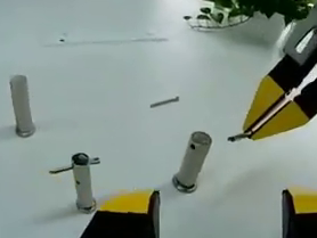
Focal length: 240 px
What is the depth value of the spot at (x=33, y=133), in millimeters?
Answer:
250 millimeters
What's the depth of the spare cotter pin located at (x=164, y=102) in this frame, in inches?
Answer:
13.9 inches
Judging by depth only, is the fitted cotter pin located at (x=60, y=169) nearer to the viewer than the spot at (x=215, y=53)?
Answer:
Yes
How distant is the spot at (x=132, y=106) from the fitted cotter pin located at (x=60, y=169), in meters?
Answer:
0.142 meters
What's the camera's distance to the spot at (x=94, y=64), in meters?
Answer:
0.399 meters
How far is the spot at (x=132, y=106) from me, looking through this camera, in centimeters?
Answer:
33.1 centimeters
